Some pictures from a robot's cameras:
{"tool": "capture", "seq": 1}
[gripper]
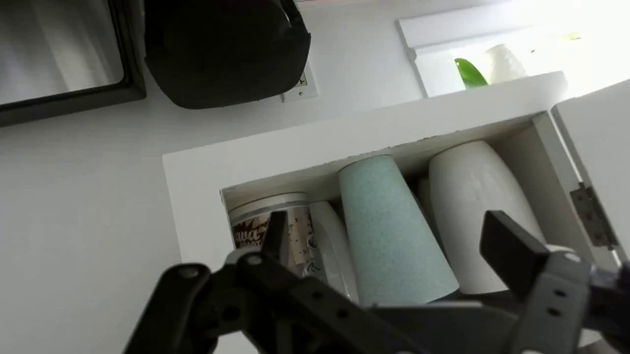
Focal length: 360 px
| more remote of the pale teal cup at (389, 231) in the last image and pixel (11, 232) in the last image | Pixel (11, 232) in the last image. |
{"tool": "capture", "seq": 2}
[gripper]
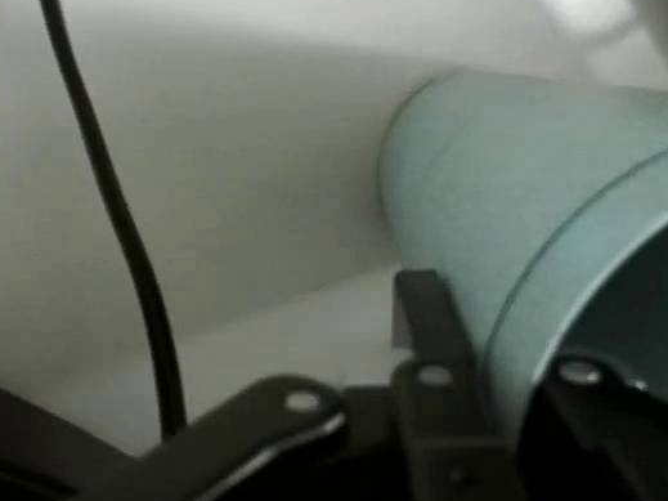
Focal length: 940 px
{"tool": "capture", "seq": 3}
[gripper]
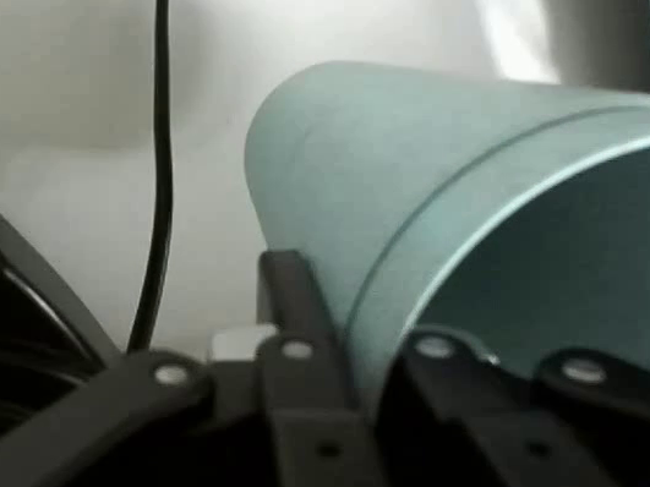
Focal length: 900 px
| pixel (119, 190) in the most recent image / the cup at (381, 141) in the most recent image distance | 0.156m. |
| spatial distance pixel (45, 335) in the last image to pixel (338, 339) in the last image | 0.151m. |
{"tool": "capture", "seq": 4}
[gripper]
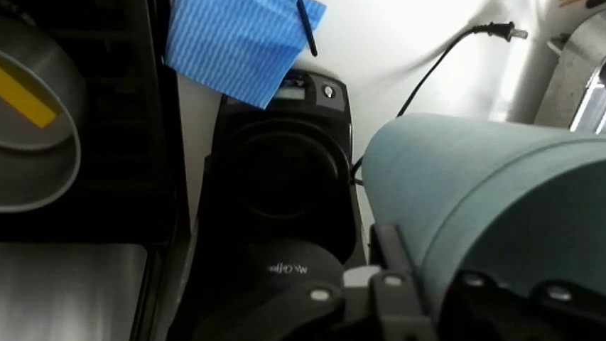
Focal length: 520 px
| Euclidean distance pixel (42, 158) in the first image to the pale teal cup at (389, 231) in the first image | 0.572m. |
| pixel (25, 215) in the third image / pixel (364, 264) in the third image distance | 0.182m. |
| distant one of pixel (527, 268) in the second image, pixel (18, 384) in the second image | Pixel (18, 384) in the second image. |
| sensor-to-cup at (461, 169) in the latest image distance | 0.147m. |
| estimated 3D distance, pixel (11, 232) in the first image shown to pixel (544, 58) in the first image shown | 1.016m. |
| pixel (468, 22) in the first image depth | 0.747m. |
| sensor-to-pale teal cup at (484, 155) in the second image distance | 0.187m. |
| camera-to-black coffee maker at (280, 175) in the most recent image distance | 0.627m. |
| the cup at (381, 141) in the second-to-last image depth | 0.171m. |
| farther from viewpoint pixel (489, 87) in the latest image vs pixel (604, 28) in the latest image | Pixel (489, 87) in the latest image. |
